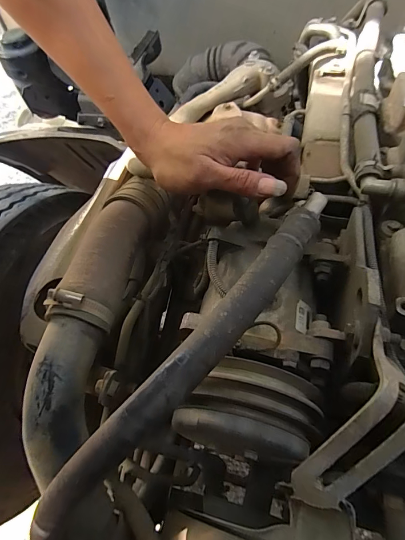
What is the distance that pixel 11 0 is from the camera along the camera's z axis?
276 mm

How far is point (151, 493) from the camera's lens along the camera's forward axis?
1.414 feet

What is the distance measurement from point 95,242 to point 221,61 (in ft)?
1.797

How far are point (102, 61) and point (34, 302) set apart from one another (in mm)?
269

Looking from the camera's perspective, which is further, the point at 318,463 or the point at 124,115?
the point at 124,115

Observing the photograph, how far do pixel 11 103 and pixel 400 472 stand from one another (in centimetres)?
261.4

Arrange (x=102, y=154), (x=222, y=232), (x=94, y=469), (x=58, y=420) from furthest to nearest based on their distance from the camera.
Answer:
(x=102, y=154) → (x=222, y=232) → (x=58, y=420) → (x=94, y=469)

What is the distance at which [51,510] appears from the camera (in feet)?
0.770

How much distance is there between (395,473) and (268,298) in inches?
11.60

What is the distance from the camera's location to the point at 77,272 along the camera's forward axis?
0.323 m

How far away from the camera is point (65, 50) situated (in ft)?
0.961

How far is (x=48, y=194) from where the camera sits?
682 millimetres

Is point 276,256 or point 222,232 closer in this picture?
point 276,256

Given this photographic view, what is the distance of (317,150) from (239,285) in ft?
0.841

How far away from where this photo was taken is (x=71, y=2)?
275mm

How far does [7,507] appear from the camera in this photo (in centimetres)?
67.2

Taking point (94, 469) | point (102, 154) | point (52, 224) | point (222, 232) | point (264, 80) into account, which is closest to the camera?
point (94, 469)

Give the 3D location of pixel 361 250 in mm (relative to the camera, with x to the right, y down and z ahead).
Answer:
(135, -17, 295)

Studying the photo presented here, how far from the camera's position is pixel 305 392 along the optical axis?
0.265 m

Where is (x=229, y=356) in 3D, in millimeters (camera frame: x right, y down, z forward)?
(21, 66, 268)

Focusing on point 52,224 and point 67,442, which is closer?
point 67,442

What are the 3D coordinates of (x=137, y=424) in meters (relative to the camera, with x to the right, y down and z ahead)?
(-0.039, 0.092, 0.210)

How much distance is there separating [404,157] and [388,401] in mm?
265
